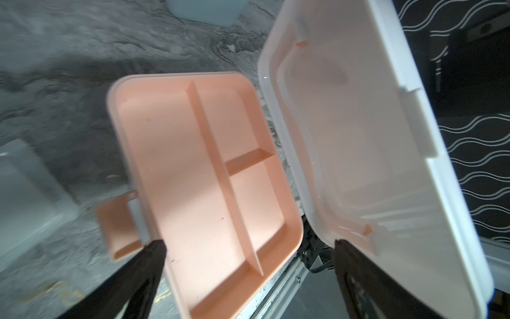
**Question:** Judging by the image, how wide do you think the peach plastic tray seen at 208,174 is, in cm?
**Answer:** roughly 15.3 cm

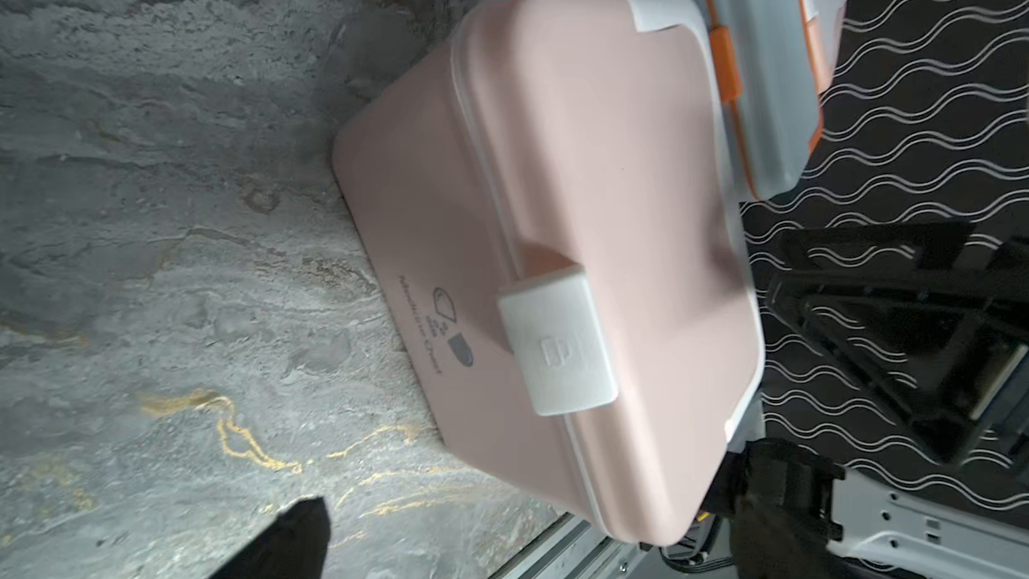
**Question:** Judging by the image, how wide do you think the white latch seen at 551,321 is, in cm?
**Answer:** roughly 3.3 cm

